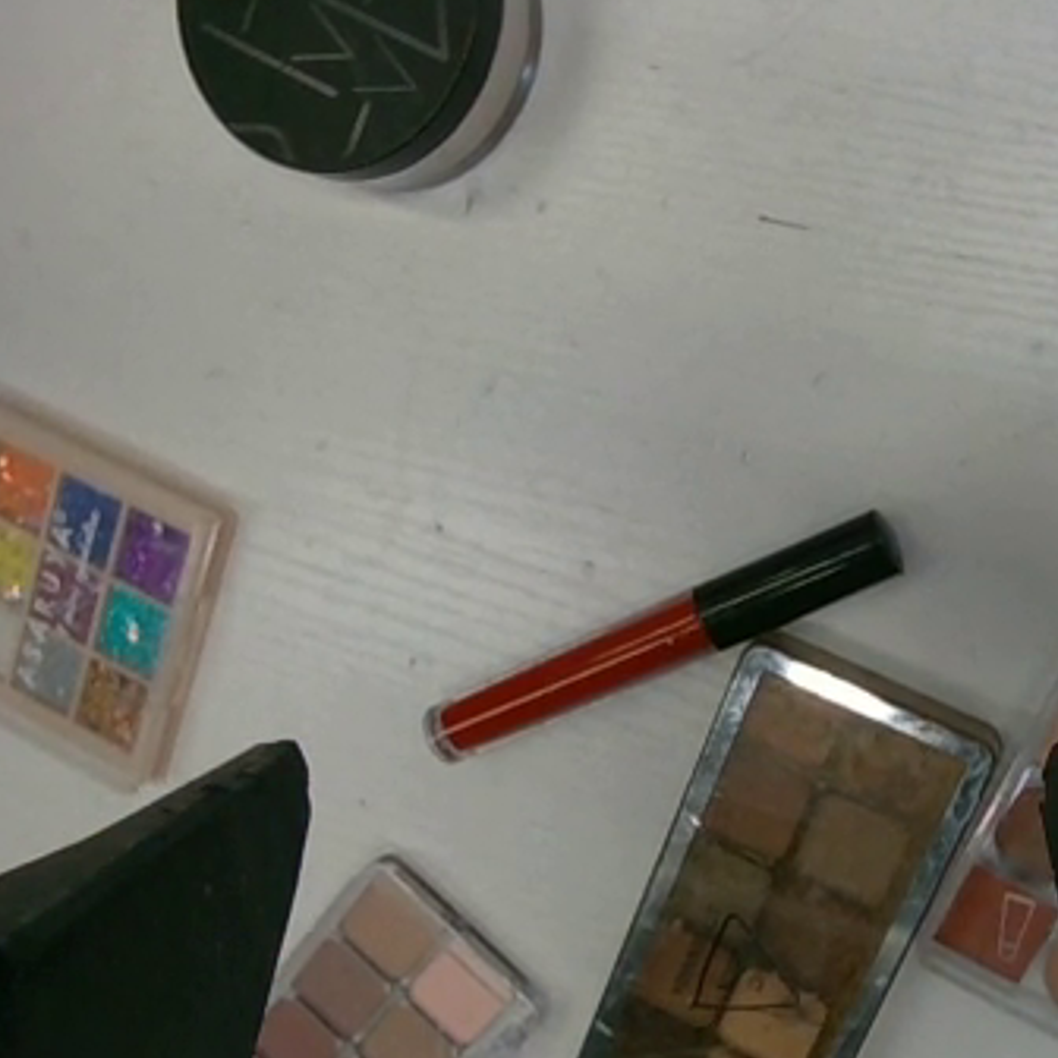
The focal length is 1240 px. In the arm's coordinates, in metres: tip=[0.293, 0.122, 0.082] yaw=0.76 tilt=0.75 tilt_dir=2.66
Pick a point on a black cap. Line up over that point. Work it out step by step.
Black cap: pixel (763, 596)
Where the gripper would land: (812, 643)
Error right in the image ≈ -0.009 m
Error up in the image ≈ 0.010 m
Image right, in the arm's axes = (cos(yaw), sin(yaw)) = (cos(0.76), sin(0.76)) = (0.725, 0.689)
Image up, in the arm's axes = (-sin(yaw), cos(yaw)) = (-0.689, 0.725)
Move = error right × image right + error up × image up = -0.009 × (0.725, 0.689) + 0.010 × (-0.689, 0.725) = (-0.013, 0.001) m
New position = tip + move = (0.293, 0.122) + (-0.013, 0.001) = (0.280, 0.123) m
Distance to move = √((-0.013)² + 0.001²) = 0.013 m
Lined up to begin with (within 0.02 m)? 0.013 < 0.02, so yes
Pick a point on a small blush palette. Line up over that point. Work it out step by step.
Small blush palette: pixel (70, 555)
Where the gripper would land: (812, 643)
Error right in the image ≈ -0.171 m
Error up in the image ≈ 0.013 m
Image right, in the arm's axes = (cos(yaw), sin(yaw)) = (cos(0.76), sin(0.76)) = (0.725, 0.689)
Image up, in the arm's axes = (-sin(yaw), cos(yaw)) = (-0.689, 0.725)
Move = error right × image right + error up × image up = -0.171 × (0.725, 0.689) + 0.013 × (-0.689, 0.725) = (-0.133, -0.108) m
New position = tip + move = (0.293, 0.122) + (-0.133, -0.108) = (0.160, 0.014) m
Distance to move = √((-0.133)² + (-0.108)²) = 0.171 m
Lined up to begin with (within 0.02 m)? 0.171 ≥ 0.02, so no
